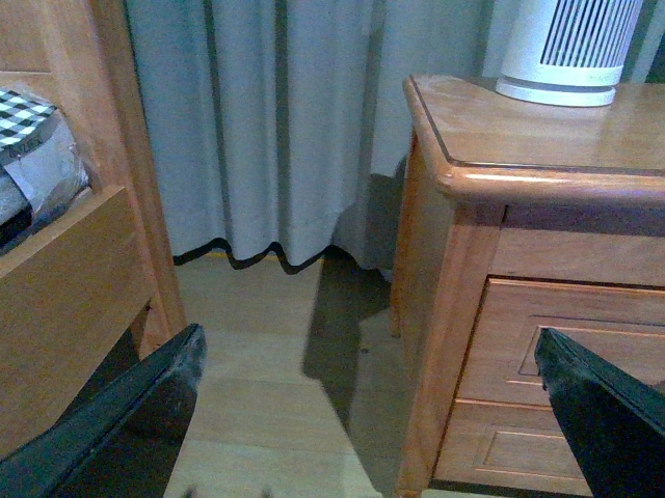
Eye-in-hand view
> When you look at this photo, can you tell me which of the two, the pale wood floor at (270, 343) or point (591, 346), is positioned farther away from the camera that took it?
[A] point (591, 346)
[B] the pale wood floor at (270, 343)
B
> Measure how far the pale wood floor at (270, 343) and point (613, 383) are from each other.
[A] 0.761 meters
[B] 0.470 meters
A
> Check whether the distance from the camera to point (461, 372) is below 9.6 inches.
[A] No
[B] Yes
A
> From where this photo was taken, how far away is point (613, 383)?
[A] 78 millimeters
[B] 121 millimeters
A
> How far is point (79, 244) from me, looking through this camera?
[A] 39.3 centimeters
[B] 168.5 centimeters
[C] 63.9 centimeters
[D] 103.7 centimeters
A
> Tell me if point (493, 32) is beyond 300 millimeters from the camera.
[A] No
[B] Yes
B
